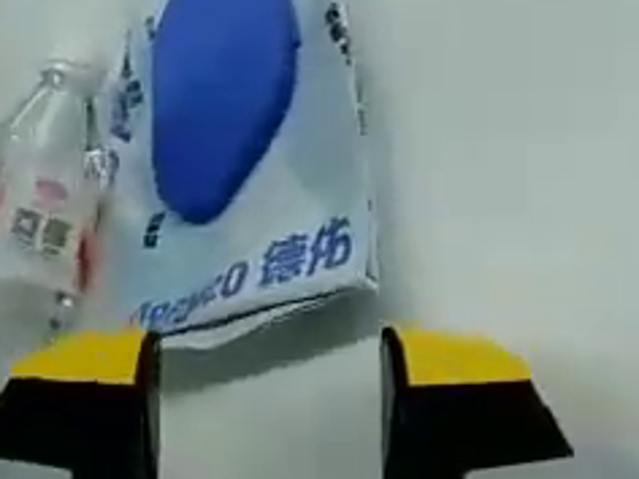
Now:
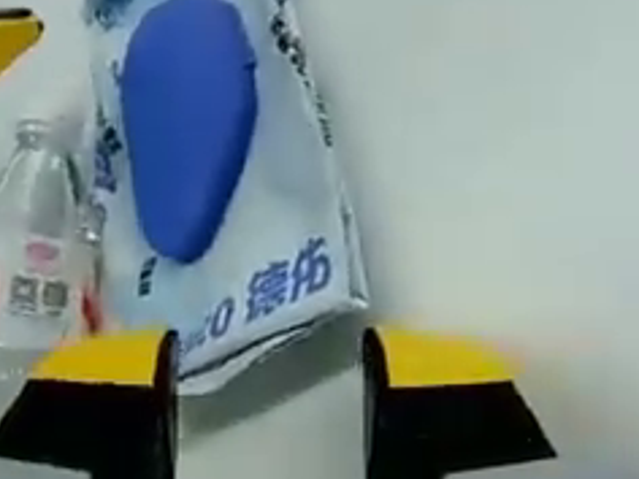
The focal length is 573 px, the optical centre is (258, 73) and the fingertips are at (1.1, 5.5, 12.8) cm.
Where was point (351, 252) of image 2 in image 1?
[370, 235]
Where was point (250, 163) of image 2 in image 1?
[280, 138]
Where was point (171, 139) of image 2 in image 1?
[200, 102]
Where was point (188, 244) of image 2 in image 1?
[202, 205]
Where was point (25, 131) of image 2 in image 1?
[51, 69]
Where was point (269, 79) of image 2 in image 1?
[312, 62]
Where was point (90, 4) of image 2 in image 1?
out of view
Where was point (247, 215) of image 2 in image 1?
[270, 186]
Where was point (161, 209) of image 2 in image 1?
[178, 167]
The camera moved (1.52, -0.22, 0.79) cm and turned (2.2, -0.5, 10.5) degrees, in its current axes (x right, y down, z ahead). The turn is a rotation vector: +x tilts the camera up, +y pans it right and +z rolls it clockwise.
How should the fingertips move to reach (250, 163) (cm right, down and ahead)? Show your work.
Same point in image 1: (280, 138)
Lens distortion: small
Corrected for the turn = (280, 138) rotated by (-2.2, 0.5, -10.5) degrees = (299, 155)
Disparity in x = 299 - 250 = 49 px
Pixels from centre = 299 - 258 = 41 px
Depth = (focal length * move right - pixels from centre * move ahead) / disparity = (573 * 1.52 - 41 * 0.79) / 49 = (870.96 - 32.39) / 49 = 838.57 / 49 = 17.1 cm
Right of the camera = (x - centre x) * depth / focal length = (250 - 258) * 17.1 / 573 = -0.2 cm
Down from the camera = (y - centre y) * depth / focal length = (163 - 73) * 17.1 / 573 = 2.7 cm
Offset = (right, down, depth) - fingertips = (-0.2, 2.7, 17.1) - (1.1, 5.5, 12.8) = (-1.3, -2.8, 4.3) cm
Between the fingers? no
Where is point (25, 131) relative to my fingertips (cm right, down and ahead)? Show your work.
Same point in image 1: (51, 69)
Lens distortion: too large to triangulate
Depth ~ 24.8 cm
Right of the camera ~ -10.8 cm
Down from the camera ~ 2.7 cm
Offset = (right, down, depth) - fingertips = (-10.8, 2.7, 24.8) - (1.1, 5.5, 12.8) = (-11.9, -2.8, 12.0) cm
Between the fingers? no
